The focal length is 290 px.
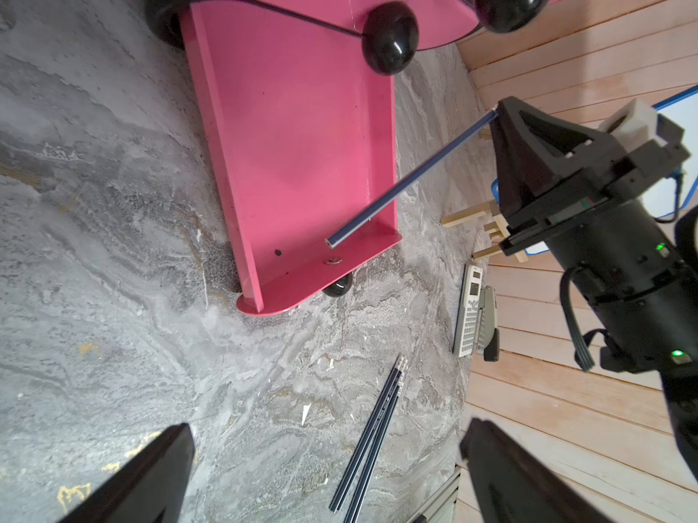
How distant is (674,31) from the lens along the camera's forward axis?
0.440 meters

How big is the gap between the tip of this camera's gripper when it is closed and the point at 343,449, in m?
0.273

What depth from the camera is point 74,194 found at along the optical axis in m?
0.132

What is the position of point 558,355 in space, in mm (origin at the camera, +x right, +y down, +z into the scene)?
(439, 186, 646)

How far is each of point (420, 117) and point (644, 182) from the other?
0.257 m

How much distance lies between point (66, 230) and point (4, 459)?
0.331 ft

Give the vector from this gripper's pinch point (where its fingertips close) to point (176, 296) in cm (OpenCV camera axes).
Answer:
(-9.9, -3.2, 7.9)

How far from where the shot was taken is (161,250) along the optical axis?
16.4 cm

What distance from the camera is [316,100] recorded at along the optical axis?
22.6 cm

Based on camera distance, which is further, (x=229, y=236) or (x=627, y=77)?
(x=627, y=77)

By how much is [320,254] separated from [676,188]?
0.493 m

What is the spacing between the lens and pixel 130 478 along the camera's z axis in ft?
0.206

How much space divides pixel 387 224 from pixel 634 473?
671 mm

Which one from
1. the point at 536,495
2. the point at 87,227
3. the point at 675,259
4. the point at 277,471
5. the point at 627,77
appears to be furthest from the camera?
the point at 627,77

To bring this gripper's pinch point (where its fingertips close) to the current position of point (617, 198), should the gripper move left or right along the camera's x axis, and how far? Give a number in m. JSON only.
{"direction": "right", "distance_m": 0.157}

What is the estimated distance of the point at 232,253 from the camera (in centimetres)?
20.0

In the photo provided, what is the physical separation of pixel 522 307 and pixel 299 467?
2.030ft

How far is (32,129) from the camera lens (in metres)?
0.119

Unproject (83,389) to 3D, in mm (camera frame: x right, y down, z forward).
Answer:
(-137, 62, 140)

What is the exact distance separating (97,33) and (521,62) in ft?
1.961

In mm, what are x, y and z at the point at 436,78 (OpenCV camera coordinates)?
(116, -231, 410)

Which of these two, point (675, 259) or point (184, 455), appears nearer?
point (184, 455)

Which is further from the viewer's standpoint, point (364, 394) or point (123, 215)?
point (364, 394)

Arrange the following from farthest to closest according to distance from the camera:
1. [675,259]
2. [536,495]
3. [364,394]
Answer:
1. [364,394]
2. [675,259]
3. [536,495]

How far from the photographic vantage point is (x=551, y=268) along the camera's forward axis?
67.8 centimetres

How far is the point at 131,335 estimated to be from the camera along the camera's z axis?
6.12 inches

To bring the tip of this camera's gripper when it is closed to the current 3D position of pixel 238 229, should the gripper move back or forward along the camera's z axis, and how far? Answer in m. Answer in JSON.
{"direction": "forward", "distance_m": 0.069}
